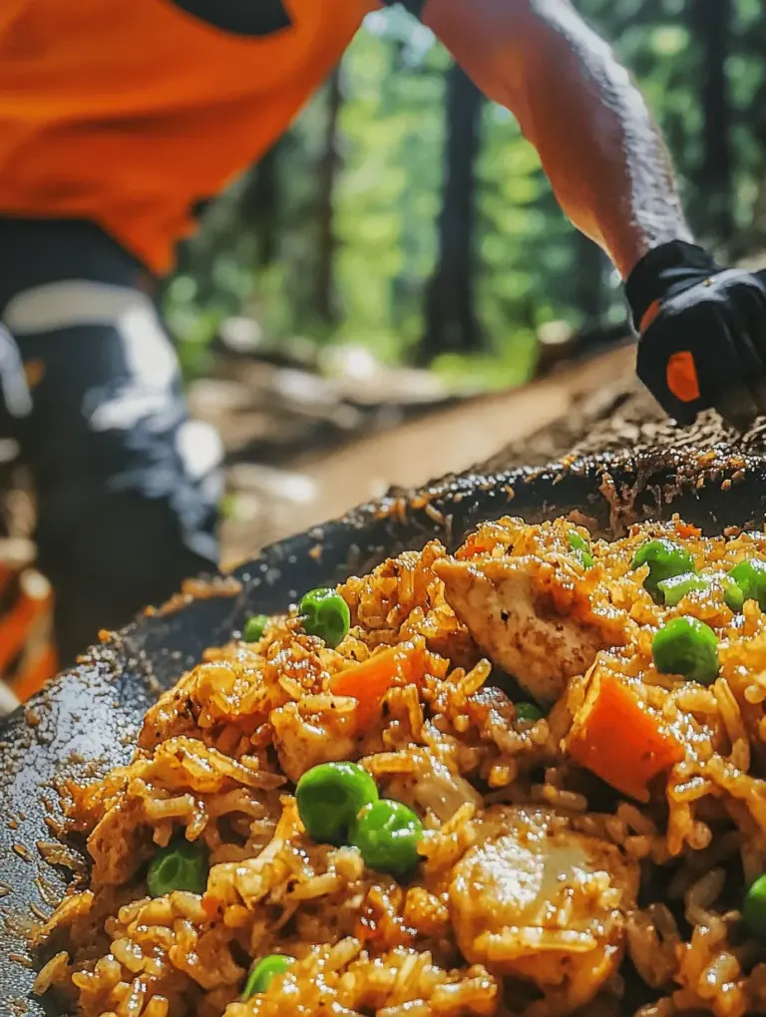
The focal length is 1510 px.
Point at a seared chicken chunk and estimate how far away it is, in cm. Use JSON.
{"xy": [527, 619], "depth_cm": 21.2}
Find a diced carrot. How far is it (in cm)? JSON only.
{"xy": [621, 739], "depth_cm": 19.8}
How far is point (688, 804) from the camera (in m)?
0.19
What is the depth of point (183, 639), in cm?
28.2
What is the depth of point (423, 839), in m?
0.20
